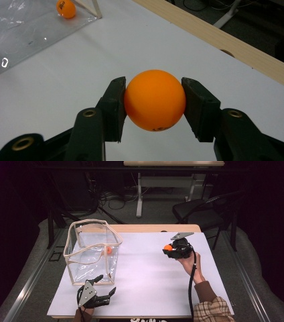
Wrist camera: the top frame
Input: 90cm — is the spot at (x=134, y=11) closer than that to the camera? True or false?
Output: True
Input: camera to the ball located at (x=155, y=100) distance pls
Use cm. Digits only.
Output: 7.3
Input: what is distance of the spot at (x=139, y=115) to the camera
Use cm. Digits only.
Output: 7.8
Input: Work out which of the spot at (x=108, y=21) and the spot at (x=185, y=105) is closer to the camera.
Output: spot at (x=185, y=105)
Input: Give me the range from the camera to the spot at (x=204, y=148). Use cm. Digits only.
Output: 20.9
Input: Give an estimate of the distance between the spot at (x=80, y=83) and the ball located at (x=155, y=100). Use cm. Digits only.
Output: 21.6
Input: Estimate depth: the spot at (x=22, y=86). Use cm. Digits only.
Output: 24.7
